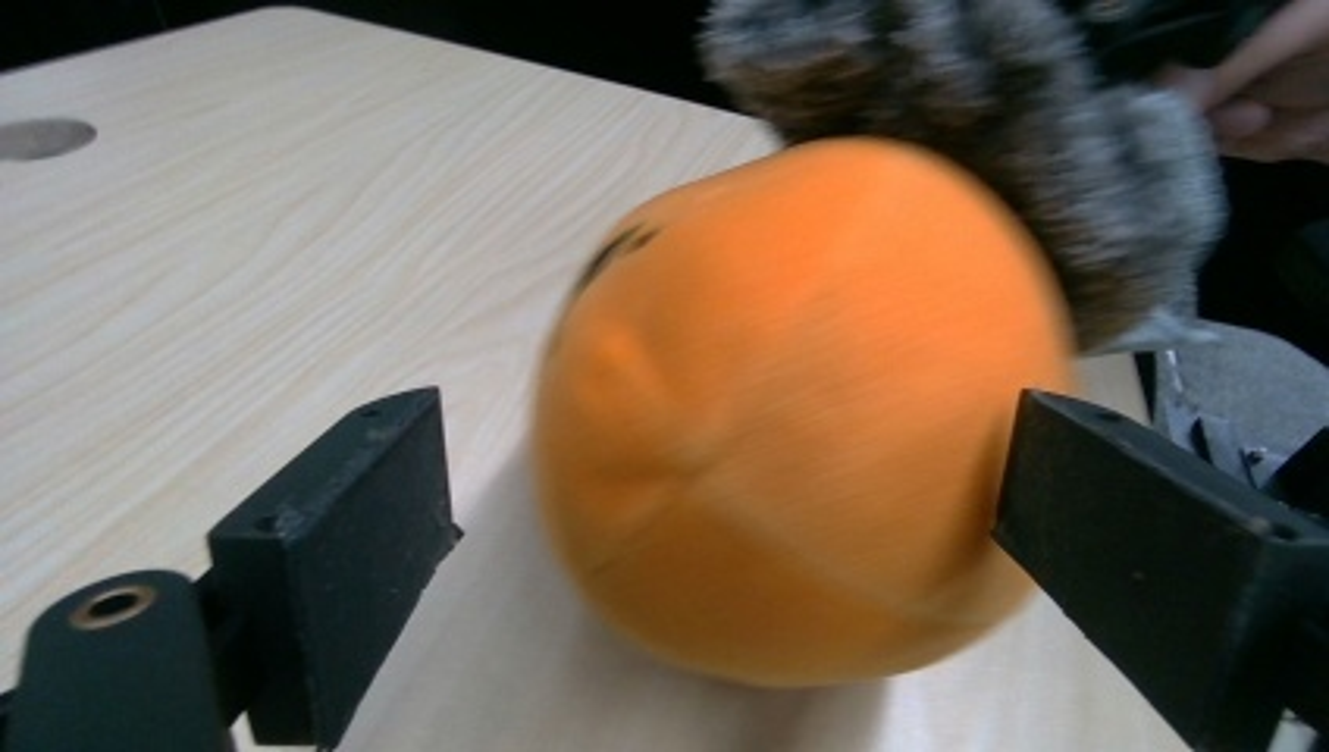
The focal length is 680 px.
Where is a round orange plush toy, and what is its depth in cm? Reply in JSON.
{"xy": [813, 324], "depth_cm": 8.9}
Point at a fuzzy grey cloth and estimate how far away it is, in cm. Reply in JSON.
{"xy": [957, 76], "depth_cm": 13.3}
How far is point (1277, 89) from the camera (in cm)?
19.6
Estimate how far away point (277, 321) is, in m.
0.250
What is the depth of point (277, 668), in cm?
6.5
